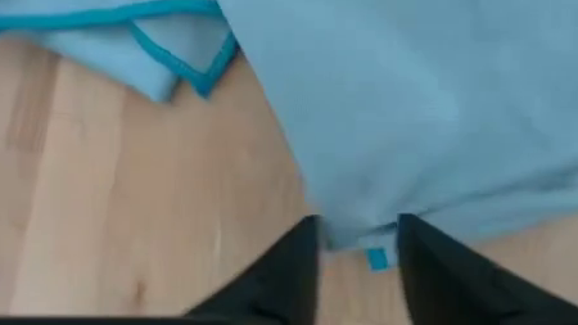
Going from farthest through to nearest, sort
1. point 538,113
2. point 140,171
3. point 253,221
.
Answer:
point 140,171
point 253,221
point 538,113

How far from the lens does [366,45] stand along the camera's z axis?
0.490 feet

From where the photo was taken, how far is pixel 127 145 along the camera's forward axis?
204 mm

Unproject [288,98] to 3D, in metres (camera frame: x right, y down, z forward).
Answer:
(0.000, -0.024, 0.153)

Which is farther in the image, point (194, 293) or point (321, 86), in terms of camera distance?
point (194, 293)

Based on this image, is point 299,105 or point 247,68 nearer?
point 299,105

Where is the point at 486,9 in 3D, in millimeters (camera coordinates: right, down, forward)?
(71, -55, 144)

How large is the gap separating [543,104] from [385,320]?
9.6 centimetres

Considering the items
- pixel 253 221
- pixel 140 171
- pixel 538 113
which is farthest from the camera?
pixel 140 171

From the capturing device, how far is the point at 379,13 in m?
0.15

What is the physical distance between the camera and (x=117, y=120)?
208 millimetres

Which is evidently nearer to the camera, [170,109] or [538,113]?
[538,113]

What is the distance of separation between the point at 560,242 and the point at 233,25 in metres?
0.15

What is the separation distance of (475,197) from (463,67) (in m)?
0.04

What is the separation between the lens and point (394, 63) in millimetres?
145

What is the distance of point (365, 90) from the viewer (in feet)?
0.47

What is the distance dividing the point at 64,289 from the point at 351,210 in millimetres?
154

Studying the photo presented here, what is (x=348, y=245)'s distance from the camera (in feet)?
0.46

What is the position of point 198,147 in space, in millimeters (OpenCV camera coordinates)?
(-41, -7, 192)

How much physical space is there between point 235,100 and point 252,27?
35 mm

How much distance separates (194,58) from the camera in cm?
18.7

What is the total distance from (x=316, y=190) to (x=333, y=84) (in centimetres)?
3.9

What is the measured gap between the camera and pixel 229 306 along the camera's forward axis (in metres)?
0.06
